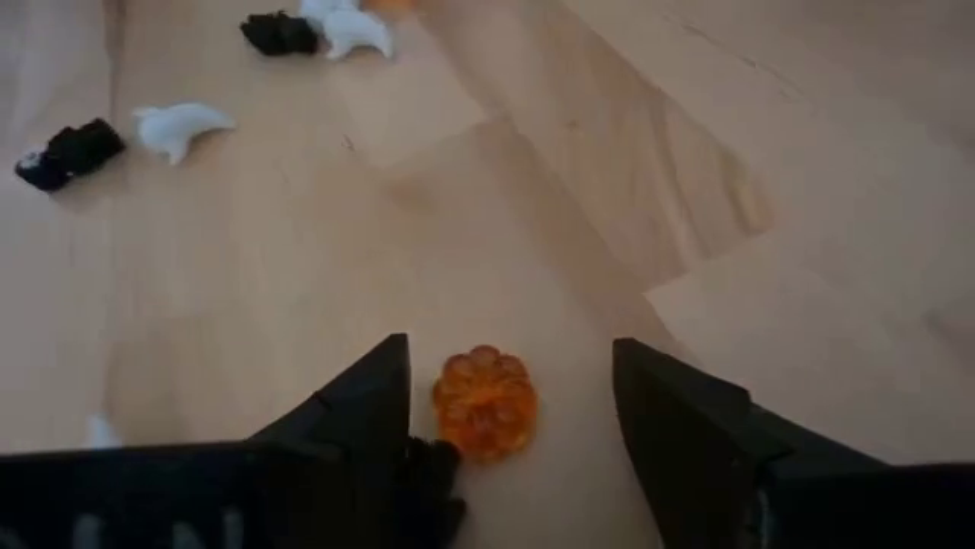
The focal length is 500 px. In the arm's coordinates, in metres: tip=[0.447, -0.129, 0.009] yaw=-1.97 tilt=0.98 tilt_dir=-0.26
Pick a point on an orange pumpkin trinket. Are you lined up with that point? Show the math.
Orange pumpkin trinket: pixel (486, 403)
Going straight down, the gripper lands at: (540, 379)
Error right in the image: about -0.011 m
Error up in the image: about -0.009 m
Image right, in the arm's axes = (cos(yaw), sin(yaw)) = (cos(-1.97), sin(-1.97)) = (-0.389, -0.921)
Image up, in the arm's axes = (-sin(yaw), cos(yaw)) = (0.921, -0.389)
Move = error right * image right + error up * image up = -0.011 * (-0.389, -0.921) + (-0.009) * (0.921, -0.389) = (-0.004, 0.014) m
New position = tip + move = (0.447, -0.129) + (-0.004, 0.014) = (0.443, -0.115) m
Distance to move = sqrt((-0.004)^2 + 0.014^2) = 0.015 m
Lined up (within 0.02 m)? 0.015 < 0.02, so yes
